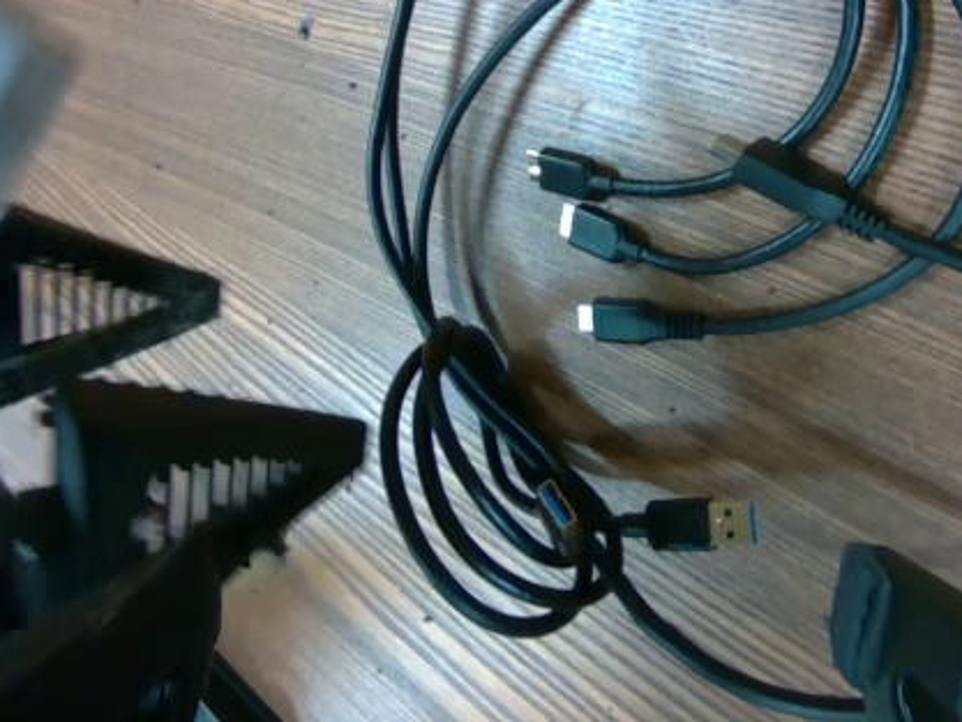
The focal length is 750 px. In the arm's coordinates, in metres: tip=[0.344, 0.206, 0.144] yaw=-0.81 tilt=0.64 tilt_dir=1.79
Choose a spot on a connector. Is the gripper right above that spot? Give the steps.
Connector: at (619, 319)
Going straight down, the gripper lands at: (818, 373)
Error right in the image ≈ -0.063 m
Error up in the image ≈ 0.013 m
Image right, in the arm's axes = (cos(yaw), sin(yaw)) = (cos(-0.81), sin(-0.81)) = (0.689, -0.724)
Image up, in the arm's axes = (-sin(yaw), cos(yaw)) = (0.724, 0.689)
Move = error right · image right + error up · image up = -0.063 · (0.689, -0.724) + 0.013 · (0.724, 0.689) = (-0.034, 0.055) m
New position = tip + move = (0.344, 0.206) + (-0.034, 0.055) = (0.310, 0.261) m
Distance to move = √((-0.034)² + 0.055²) = 0.065 m
Lined up (within 0.02 m)? 0.065 ≥ 0.02, so no
